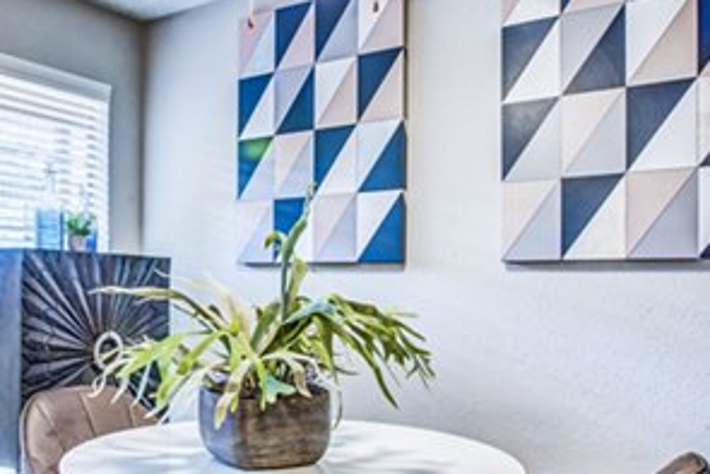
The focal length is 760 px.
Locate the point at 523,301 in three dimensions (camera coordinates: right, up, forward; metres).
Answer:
(0.55, -0.23, 2.65)

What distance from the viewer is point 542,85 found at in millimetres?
2631

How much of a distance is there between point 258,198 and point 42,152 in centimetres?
96

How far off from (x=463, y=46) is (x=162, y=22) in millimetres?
1568

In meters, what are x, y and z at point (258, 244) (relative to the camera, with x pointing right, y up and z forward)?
(-0.42, -0.03, 3.19)

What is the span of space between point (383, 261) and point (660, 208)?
36.4 inches

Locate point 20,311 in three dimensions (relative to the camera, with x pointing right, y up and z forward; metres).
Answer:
(-1.14, -0.25, 2.43)

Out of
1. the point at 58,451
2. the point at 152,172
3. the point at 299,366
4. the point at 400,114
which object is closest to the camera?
the point at 299,366

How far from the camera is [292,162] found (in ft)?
10.1

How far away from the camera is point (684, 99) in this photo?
2.41m

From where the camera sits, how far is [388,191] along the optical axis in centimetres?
287

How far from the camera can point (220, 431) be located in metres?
1.61

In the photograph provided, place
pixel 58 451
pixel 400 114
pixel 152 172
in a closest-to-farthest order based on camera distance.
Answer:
pixel 58 451 → pixel 400 114 → pixel 152 172

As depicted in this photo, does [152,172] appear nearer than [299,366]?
No

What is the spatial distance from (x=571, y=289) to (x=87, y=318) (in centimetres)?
168

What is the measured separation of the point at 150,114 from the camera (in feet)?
11.9

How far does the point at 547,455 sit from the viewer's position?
2.57 m

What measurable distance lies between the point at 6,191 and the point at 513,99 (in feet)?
6.52

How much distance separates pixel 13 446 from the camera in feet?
7.89

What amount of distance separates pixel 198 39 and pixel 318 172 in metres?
0.99

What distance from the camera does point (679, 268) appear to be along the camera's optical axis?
7.96 ft

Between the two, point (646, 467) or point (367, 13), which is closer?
point (646, 467)

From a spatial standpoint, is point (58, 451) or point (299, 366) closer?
point (299, 366)
